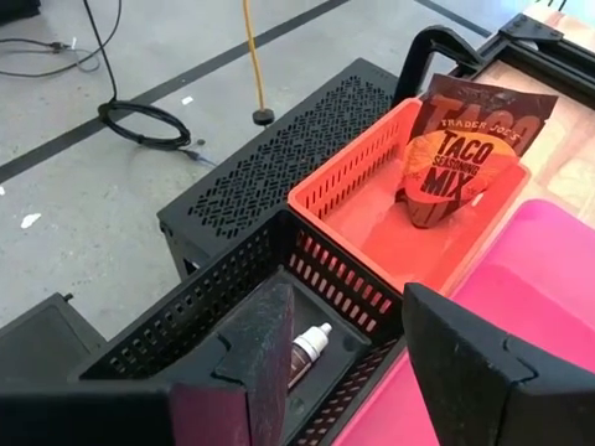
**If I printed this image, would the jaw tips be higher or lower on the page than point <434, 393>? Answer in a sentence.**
The jaw tips are higher in the image.

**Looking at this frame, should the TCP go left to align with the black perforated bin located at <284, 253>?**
yes

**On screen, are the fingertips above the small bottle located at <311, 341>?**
Yes.

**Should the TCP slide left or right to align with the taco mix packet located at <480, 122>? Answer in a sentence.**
Relative to the end effector, the taco mix packet located at <480, 122> falls on the right.

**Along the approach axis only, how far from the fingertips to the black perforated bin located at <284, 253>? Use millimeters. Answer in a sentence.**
For the fingertips to be even with the black perforated bin located at <284, 253>, the arm must advance 156 mm.

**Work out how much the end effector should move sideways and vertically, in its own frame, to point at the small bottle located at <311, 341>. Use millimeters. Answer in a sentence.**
Aligning the claw with the small bottle located at <311, 341> in the gripper's frame takes 8 mm left and 95 mm down.

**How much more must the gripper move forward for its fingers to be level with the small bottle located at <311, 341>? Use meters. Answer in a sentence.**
Only counting the approach direction, the small bottle located at <311, 341> is forward of the fingertip plane by 0.112 m.

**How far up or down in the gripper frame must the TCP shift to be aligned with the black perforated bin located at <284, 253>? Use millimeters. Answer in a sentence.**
The up/down move of the end effector in its own frame that lines it up with the black perforated bin located at <284, 253> is 56 mm down.

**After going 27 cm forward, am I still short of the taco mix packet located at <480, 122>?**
no

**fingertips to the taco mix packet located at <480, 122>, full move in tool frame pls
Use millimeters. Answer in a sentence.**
The TCP reaches the taco mix packet located at <480, 122> after a tool-frame translation of 96 mm right, 32 mm up and 159 mm forward.

